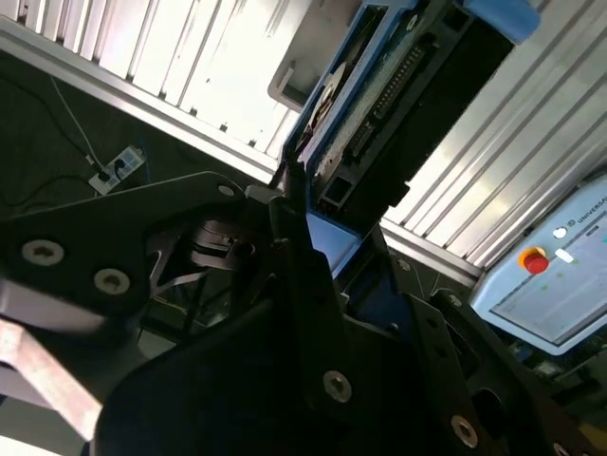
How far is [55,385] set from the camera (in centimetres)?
6.0

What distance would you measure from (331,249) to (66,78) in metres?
0.46

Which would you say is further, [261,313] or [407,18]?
[407,18]

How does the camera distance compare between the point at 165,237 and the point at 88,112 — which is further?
the point at 88,112

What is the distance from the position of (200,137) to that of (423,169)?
29.1 cm

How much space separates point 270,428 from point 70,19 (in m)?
0.49

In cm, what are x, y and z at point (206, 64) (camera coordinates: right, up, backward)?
(-10.9, 18.5, -42.8)

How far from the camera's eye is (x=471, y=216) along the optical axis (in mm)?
531

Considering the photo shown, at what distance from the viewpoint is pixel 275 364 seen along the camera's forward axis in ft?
0.23

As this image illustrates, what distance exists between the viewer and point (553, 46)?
416 millimetres

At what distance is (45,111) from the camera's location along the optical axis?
1269 millimetres

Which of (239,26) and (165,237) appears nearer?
(165,237)

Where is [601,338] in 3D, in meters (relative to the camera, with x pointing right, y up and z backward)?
(1.449, -0.542, -1.796)

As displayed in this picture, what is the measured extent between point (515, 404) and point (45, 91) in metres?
1.54

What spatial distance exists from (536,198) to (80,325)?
1.910ft

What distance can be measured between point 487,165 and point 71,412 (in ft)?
1.73

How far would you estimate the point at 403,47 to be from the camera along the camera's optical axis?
10.5 cm

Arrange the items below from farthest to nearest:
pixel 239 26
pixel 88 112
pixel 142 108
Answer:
pixel 88 112 > pixel 142 108 > pixel 239 26

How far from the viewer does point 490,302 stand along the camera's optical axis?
0.57 metres

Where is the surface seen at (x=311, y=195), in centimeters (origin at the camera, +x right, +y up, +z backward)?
(0.3, 1.0, -12.6)

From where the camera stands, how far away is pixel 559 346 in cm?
62.0

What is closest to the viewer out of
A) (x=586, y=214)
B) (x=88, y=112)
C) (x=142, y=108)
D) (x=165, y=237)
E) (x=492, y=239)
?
(x=165, y=237)

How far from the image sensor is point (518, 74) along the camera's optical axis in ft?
1.42
